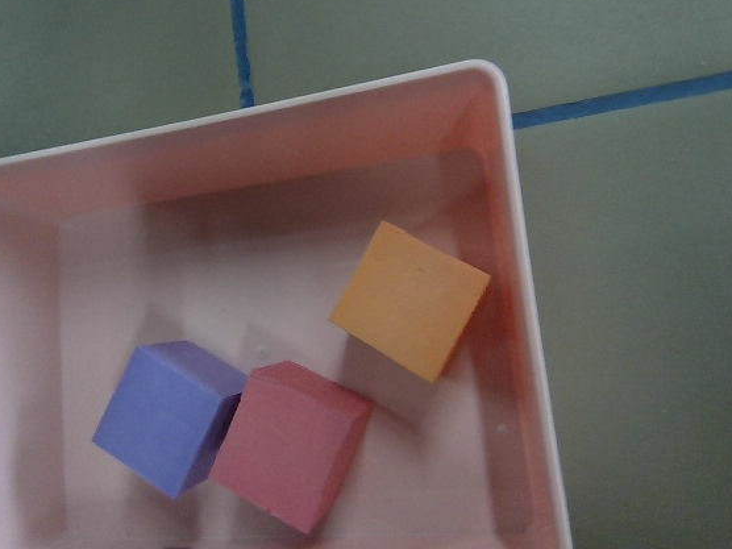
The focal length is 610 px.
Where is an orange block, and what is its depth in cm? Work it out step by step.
Pixel: (410, 299)
Endpoints: (356, 273), (463, 330)
Span in pixels = √((463 − 356)² + (330 − 273)²) = 121 px
Real span ≈ 6.1 cm
Distance from the camera = focal length × real span / span in pixels = 610 × 6.1 / 121 = 30.8 cm
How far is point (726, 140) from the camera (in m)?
0.34
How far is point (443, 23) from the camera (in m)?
0.39
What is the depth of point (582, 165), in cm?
35.7
